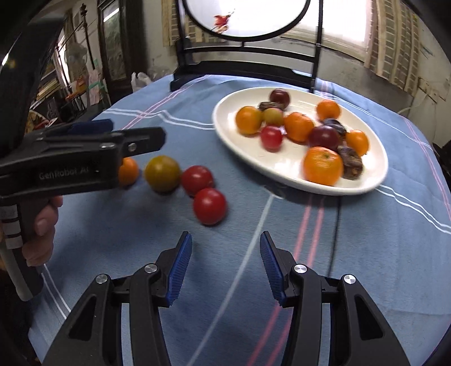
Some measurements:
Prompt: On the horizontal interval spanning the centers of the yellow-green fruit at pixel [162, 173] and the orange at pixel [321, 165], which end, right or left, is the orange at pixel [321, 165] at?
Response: right

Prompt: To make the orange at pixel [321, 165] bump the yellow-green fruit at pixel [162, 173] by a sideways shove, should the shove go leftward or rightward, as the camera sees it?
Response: leftward

